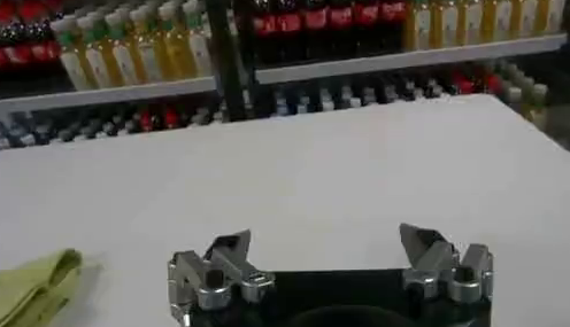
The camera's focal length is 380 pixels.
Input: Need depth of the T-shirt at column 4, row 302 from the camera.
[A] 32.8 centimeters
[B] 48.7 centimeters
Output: [A] 32.8 centimeters
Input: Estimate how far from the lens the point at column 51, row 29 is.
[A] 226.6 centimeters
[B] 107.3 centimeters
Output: [B] 107.3 centimeters
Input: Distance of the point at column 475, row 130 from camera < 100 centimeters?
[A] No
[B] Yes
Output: [B] Yes
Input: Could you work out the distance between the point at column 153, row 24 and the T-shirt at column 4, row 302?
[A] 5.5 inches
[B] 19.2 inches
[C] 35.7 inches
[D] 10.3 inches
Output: [C] 35.7 inches
